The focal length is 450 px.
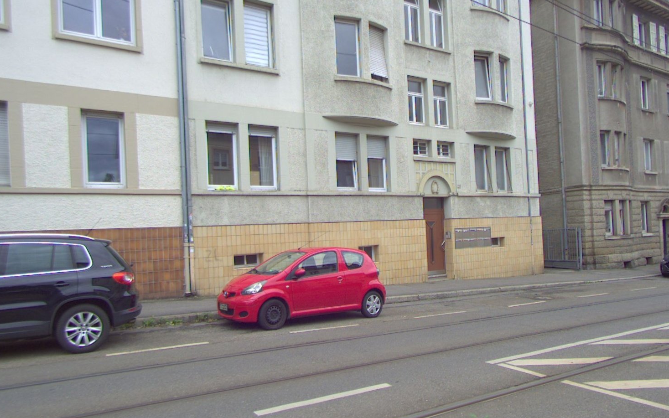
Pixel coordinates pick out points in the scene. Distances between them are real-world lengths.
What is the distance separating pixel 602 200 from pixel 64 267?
2287 cm

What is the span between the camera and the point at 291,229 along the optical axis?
12.5m

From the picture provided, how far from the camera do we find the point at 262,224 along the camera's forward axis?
1206 cm

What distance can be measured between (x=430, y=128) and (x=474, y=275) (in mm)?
5244

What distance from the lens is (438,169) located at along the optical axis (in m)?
15.6

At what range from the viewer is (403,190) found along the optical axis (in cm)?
1468

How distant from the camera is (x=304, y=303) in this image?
8.53 m

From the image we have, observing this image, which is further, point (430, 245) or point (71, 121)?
point (430, 245)

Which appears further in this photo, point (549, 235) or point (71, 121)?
point (549, 235)

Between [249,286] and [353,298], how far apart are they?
2228 mm

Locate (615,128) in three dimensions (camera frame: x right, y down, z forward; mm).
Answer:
(13808, -3783, 22346)

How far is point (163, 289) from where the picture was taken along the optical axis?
10.6 metres

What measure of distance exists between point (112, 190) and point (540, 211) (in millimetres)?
19935

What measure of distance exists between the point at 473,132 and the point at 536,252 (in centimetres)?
565

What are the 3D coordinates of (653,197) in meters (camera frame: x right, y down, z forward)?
(17.51, -0.62, 24.88)

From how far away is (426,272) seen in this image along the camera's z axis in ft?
50.9

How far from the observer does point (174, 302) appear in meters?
9.67

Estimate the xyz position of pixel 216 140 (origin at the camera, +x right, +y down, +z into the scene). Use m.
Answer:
(-4.29, -2.38, 16.31)

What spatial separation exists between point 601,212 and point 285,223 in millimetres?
17555

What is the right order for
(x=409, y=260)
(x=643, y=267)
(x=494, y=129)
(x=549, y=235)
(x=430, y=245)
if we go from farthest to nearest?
1. (x=549, y=235)
2. (x=643, y=267)
3. (x=494, y=129)
4. (x=430, y=245)
5. (x=409, y=260)

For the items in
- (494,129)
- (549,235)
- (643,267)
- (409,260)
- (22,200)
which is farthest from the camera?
(549,235)

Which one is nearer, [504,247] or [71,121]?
[71,121]

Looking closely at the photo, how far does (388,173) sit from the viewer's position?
14505 mm
